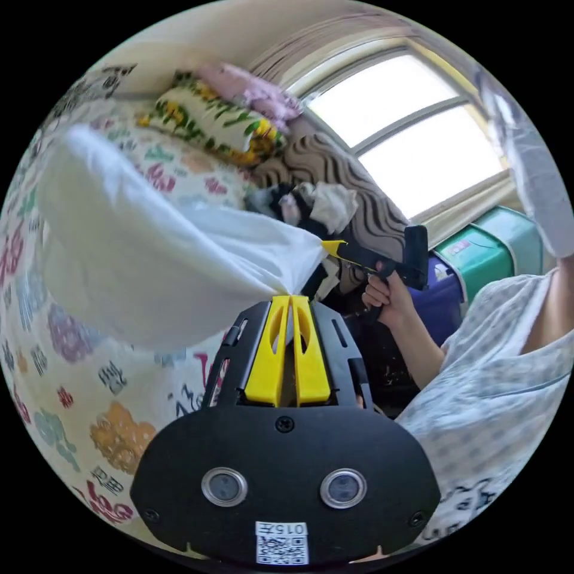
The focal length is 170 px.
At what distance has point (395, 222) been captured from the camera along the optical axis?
82.6cm

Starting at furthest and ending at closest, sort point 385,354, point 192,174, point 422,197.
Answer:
point 422,197 → point 385,354 → point 192,174

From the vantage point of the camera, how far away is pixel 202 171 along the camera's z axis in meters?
0.65

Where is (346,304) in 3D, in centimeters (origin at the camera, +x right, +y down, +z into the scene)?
(37.4, 7.5, 106.6)

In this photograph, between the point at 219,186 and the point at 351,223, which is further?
the point at 351,223

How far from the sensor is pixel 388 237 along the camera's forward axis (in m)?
0.85

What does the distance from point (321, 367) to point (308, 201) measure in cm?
85.4

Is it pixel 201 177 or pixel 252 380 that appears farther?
pixel 201 177

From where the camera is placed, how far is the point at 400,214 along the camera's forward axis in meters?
0.83

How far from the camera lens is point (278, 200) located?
0.77 metres

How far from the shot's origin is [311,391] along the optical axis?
6.1 cm

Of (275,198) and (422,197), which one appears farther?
(422,197)

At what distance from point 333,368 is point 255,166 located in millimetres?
1292

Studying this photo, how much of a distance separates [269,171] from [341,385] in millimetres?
1208

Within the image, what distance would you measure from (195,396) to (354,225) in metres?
1.06

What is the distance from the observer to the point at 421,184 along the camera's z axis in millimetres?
977

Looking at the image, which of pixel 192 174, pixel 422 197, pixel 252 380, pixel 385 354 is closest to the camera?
pixel 252 380

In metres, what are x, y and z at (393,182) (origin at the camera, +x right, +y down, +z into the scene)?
(0.870, -0.928, 1.066)

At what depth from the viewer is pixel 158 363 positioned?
0.31 meters

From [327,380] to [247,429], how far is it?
0.04m

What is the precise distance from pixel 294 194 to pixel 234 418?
898mm

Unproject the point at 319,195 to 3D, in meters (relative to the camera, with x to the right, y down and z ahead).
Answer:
(0.152, -0.495, 0.763)

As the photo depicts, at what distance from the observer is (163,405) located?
11.00 inches
